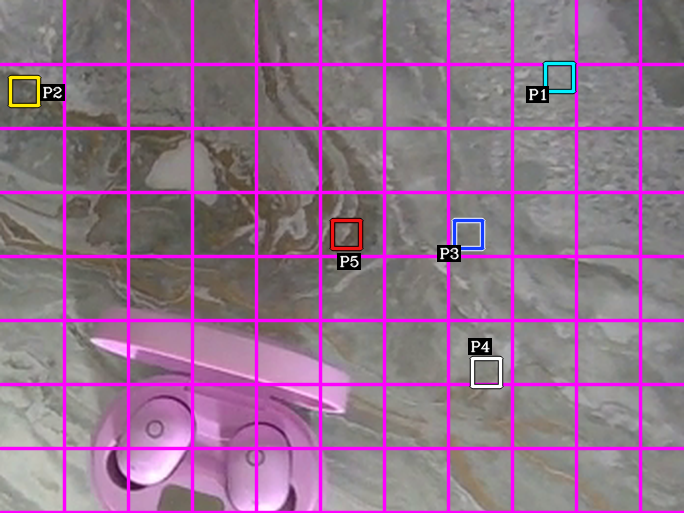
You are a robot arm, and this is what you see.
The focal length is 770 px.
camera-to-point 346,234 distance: 21.8 cm.
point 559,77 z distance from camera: 23.1 cm.
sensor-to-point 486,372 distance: 20.6 cm.
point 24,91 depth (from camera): 23.3 cm.
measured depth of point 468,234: 21.7 cm.
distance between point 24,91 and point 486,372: 16.0 cm.
